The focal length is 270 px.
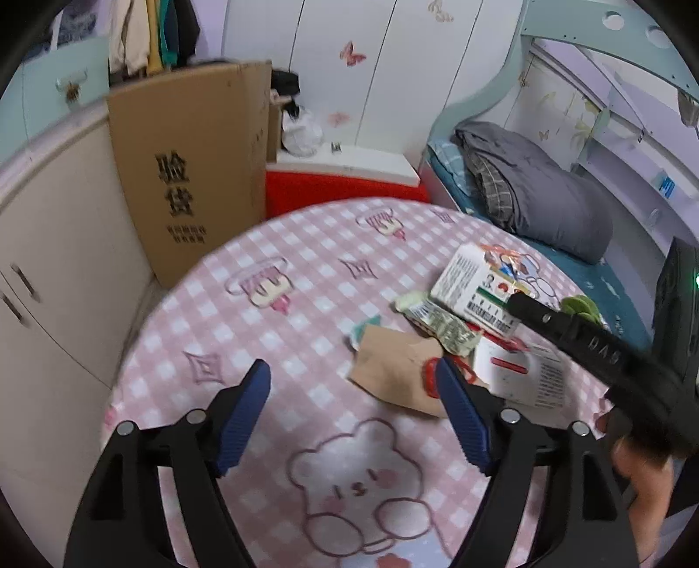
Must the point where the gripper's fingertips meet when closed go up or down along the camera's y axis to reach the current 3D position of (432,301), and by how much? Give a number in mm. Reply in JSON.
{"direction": "up", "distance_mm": 27}

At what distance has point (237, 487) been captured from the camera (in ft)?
0.35

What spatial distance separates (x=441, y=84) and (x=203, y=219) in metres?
1.26

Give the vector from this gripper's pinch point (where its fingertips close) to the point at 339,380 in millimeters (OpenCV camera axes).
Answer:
(-7, 21, 32)

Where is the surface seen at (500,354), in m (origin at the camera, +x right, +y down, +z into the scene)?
(0.107, 0.045, 0.169)

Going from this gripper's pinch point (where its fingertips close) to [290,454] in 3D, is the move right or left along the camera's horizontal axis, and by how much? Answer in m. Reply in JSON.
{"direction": "left", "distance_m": 0.033}

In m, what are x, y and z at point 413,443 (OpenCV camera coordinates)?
(0.038, 0.092, 0.143)

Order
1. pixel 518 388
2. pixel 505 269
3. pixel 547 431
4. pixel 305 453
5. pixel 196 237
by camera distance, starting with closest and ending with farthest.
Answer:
pixel 547 431
pixel 305 453
pixel 518 388
pixel 505 269
pixel 196 237

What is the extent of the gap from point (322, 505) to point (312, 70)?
1422 mm

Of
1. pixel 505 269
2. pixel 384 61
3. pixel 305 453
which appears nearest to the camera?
pixel 305 453

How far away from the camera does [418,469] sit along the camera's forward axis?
0.13 meters

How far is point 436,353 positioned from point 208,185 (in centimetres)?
75.9

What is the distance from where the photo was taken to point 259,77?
21.52 inches

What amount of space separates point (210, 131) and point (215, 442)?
72.3cm

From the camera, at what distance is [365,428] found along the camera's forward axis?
14.5 cm

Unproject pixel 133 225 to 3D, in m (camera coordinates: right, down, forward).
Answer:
(-0.786, -0.241, 0.714)

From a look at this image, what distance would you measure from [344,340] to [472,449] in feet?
0.40

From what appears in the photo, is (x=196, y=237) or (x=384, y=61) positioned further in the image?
(x=384, y=61)

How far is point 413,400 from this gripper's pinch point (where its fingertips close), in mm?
46

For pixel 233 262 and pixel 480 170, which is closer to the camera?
pixel 233 262

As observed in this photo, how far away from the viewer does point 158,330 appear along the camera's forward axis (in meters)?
0.15

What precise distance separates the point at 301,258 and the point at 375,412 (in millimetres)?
136

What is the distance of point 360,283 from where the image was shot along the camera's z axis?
218mm

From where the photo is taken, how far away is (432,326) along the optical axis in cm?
18.6

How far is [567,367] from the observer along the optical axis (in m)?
0.20

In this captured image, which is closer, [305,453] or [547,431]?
[547,431]

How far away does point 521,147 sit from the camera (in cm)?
102.6
